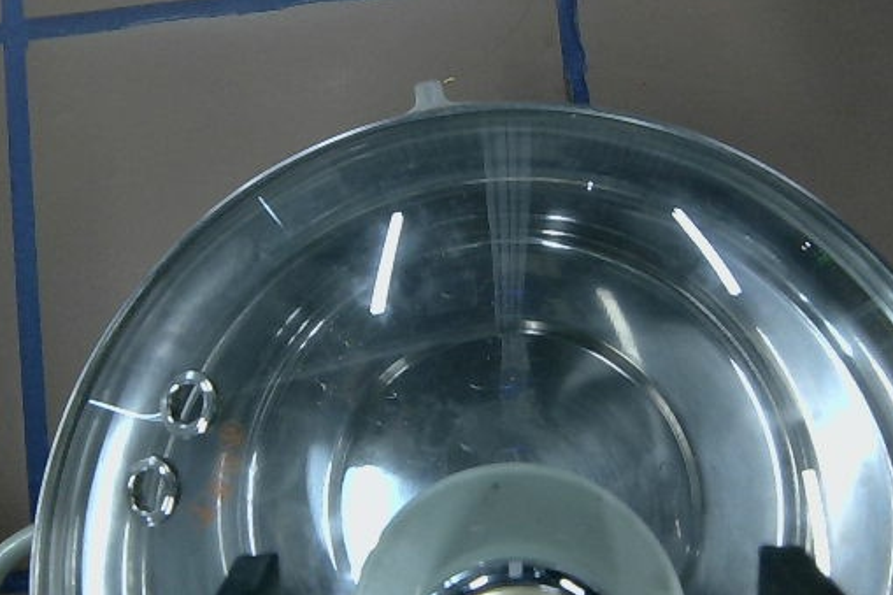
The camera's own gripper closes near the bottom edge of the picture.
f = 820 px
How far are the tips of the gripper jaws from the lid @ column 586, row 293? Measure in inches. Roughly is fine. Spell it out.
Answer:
Five inches.
